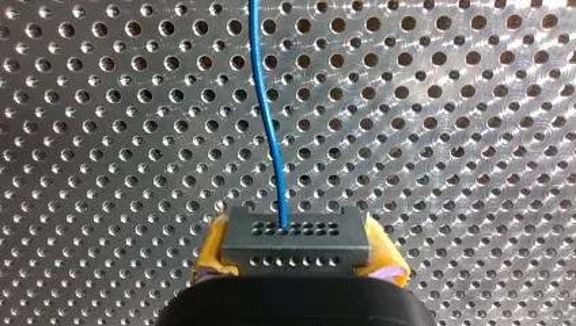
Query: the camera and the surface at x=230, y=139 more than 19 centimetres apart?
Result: yes
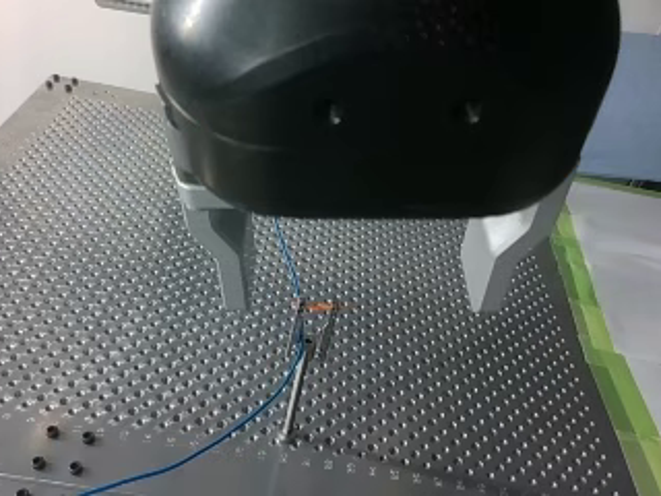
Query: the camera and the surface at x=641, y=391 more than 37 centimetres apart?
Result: yes
